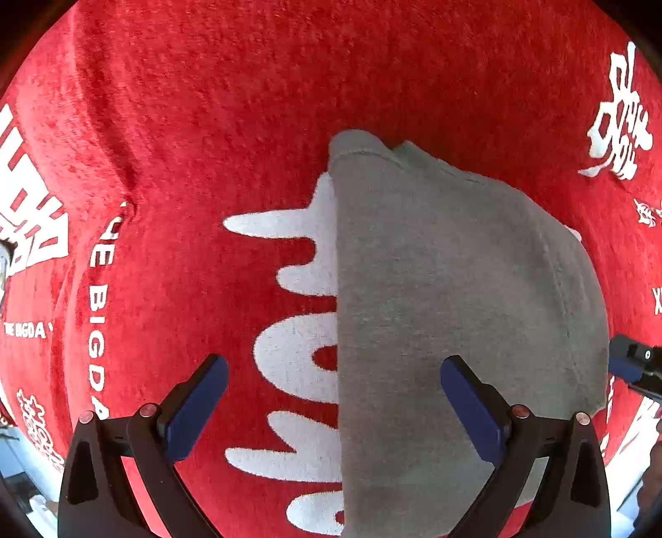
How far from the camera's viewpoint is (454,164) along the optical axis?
200mm

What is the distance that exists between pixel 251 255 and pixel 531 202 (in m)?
0.231

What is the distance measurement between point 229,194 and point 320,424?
199mm

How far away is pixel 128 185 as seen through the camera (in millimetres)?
177

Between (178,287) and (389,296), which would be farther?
(178,287)

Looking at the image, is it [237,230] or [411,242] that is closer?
[411,242]

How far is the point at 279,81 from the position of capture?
0.122 metres

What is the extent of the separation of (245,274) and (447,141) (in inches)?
7.74

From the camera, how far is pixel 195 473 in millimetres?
149

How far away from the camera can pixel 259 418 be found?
16.0 cm

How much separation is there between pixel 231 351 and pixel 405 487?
15.2 cm

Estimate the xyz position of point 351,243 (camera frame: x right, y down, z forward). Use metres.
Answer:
(0.010, -0.022, 0.144)

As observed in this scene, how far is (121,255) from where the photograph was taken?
200mm

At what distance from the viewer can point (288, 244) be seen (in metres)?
0.192

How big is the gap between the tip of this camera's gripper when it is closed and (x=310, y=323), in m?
0.045

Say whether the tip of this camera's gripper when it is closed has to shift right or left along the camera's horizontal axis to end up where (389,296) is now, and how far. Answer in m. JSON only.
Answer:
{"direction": "right", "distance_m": 0.031}

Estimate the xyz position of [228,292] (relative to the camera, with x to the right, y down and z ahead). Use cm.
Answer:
(-8.0, 0.8, 18.4)

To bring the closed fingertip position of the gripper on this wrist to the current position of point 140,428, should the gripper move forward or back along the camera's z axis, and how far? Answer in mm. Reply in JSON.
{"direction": "back", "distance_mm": 77}

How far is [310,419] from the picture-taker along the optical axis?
0.159 m

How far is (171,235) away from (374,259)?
0.611 feet

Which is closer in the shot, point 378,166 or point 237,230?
point 378,166

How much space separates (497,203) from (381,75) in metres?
0.123

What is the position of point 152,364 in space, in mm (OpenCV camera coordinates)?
(-157, 72, 172)

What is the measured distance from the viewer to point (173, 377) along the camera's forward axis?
169mm

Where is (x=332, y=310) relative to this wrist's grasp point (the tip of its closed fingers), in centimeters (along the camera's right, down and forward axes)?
(0.0, -1.5, 4.5)
